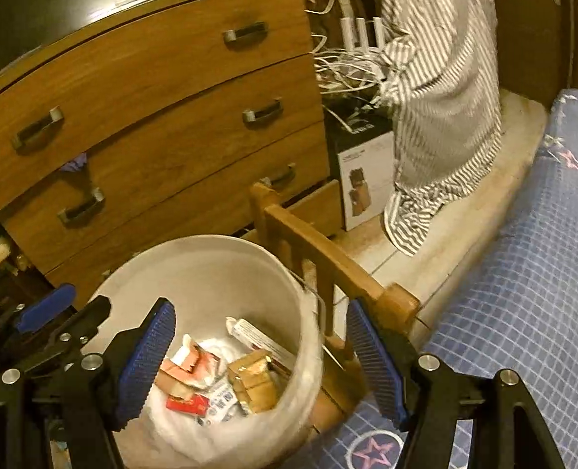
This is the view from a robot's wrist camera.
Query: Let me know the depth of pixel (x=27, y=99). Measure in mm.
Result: approx. 319 millimeters
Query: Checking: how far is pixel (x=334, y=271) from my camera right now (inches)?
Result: approx. 11.7 inches
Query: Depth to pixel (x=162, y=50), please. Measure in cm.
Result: approx. 43.6 centimeters
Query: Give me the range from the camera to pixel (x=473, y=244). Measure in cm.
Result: approx. 90.4 centimeters
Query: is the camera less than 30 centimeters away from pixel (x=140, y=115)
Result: nope
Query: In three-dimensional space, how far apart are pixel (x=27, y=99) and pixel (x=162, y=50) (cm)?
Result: approx. 26.0 centimeters
